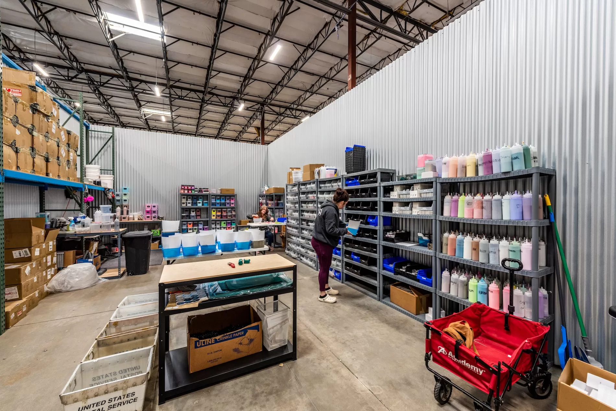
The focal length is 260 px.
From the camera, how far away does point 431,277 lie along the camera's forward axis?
10.9 feet

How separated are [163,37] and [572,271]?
347 inches

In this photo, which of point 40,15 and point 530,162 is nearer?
point 530,162

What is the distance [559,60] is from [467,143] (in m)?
1.07

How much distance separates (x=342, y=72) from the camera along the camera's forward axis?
29.5ft

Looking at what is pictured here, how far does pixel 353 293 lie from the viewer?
169 inches

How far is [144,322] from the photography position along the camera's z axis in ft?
8.57

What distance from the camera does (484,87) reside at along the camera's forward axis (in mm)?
3066

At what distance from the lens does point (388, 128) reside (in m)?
4.48

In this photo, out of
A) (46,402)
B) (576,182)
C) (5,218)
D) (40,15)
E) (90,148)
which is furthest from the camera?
(90,148)

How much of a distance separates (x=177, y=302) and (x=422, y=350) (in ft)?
7.98

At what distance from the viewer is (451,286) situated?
2965 millimetres

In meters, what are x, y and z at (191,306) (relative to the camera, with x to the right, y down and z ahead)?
(-0.91, 0.80, 2.01)

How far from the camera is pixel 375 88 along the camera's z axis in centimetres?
477

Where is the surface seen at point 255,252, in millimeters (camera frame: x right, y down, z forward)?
(-1065, 954, 5172)

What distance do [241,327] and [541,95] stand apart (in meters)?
3.79

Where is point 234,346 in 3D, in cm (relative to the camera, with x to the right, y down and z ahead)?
(-67, 130, 234)

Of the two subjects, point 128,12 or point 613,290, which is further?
point 128,12

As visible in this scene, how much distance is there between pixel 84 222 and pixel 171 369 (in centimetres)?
463

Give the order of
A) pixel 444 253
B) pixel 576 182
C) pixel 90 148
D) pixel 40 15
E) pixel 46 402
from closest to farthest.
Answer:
pixel 46 402
pixel 576 182
pixel 444 253
pixel 40 15
pixel 90 148

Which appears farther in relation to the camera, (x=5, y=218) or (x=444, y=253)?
(x=5, y=218)

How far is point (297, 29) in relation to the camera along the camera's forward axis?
6.85m

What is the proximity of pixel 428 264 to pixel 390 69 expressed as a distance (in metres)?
3.34
